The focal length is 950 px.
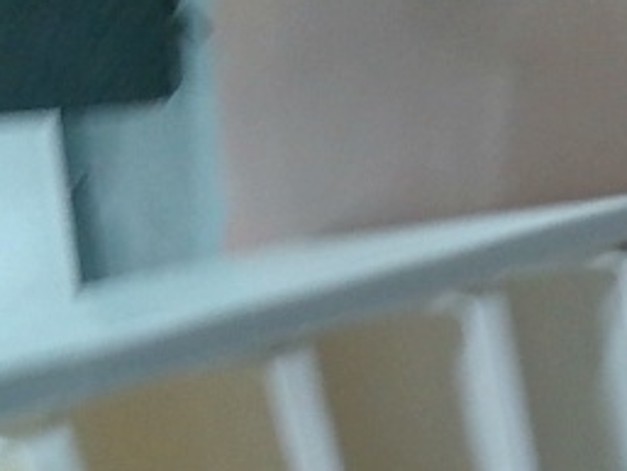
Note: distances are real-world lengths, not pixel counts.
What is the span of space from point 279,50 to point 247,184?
0.391 feet

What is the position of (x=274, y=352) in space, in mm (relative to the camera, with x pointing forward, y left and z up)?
(262, 10, -32)

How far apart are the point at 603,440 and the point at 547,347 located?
52 mm

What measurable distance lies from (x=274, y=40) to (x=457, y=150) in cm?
20.1

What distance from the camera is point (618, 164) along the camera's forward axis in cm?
35.7

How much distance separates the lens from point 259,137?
0.668 m

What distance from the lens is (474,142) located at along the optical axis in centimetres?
44.2

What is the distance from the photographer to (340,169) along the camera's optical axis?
57.1 cm

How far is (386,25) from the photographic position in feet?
1.623

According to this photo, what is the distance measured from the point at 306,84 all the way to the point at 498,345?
326 millimetres

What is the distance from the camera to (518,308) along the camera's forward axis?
301 millimetres

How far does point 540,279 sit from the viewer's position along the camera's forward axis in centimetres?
30.5

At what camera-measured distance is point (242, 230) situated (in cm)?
73.0

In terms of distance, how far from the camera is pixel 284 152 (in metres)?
0.635

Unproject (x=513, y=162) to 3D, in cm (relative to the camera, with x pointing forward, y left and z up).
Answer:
(41.7, -8.8, 3.3)

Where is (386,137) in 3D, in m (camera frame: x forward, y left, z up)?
(0.515, -0.040, 0.051)
